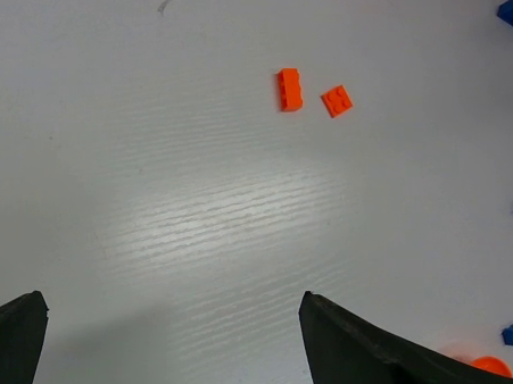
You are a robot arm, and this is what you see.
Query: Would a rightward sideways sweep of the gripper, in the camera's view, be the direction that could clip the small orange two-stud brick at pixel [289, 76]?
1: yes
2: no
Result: 1
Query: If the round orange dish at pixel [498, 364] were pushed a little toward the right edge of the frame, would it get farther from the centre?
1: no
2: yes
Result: 2
